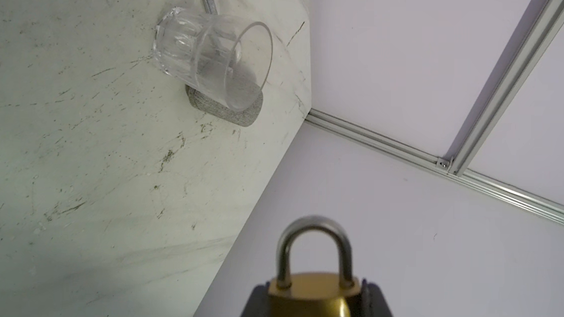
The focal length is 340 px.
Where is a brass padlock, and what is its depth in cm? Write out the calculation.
Location: (314, 301)
Endpoints: (269, 301), (359, 301)
Apparent span = 359 − 269 = 90 px
True span ≈ 2.2 cm
Distance from the camera = focal length × true span / apparent span = 340 × 2.2 / 90 = 8.3 cm
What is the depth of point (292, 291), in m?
0.088
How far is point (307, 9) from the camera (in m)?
0.650
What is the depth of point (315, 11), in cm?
67.8
